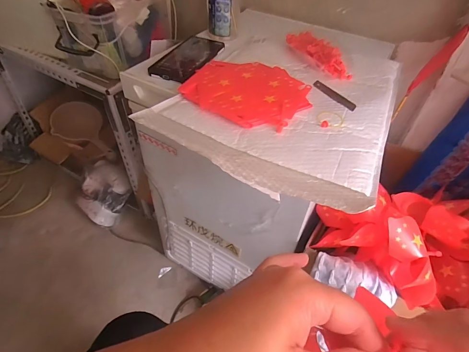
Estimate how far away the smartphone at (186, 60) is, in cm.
55.4
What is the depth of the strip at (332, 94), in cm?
48.8
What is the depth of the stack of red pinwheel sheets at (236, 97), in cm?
47.5
